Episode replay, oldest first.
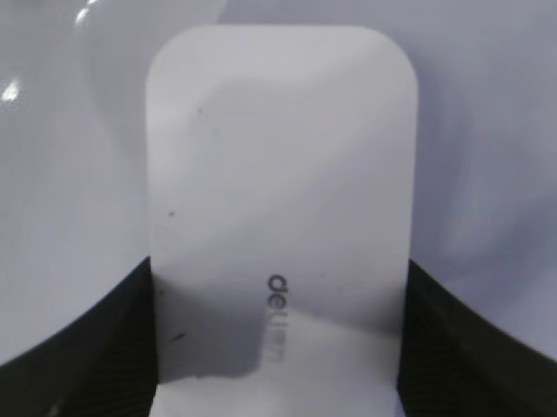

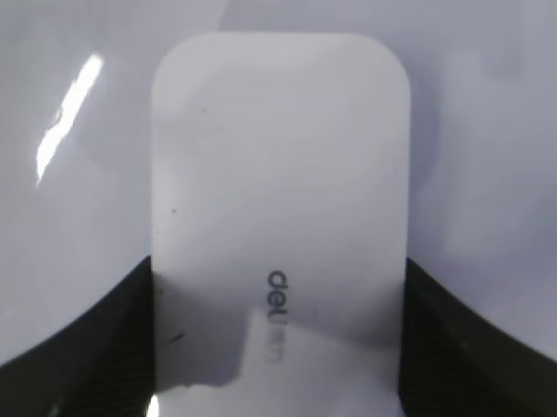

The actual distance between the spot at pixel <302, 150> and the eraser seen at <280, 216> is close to 16 mm.
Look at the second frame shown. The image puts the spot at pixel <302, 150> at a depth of 99 mm.
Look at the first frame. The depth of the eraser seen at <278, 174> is 98 mm.
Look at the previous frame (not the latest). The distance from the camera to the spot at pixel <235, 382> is 104 mm.
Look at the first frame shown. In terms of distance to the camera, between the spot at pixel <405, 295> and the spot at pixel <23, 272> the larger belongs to the spot at pixel <23, 272>.
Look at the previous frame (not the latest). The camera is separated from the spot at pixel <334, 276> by 101 mm.
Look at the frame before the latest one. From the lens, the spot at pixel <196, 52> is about 95 mm away.
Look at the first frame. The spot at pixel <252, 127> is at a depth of 97 mm.
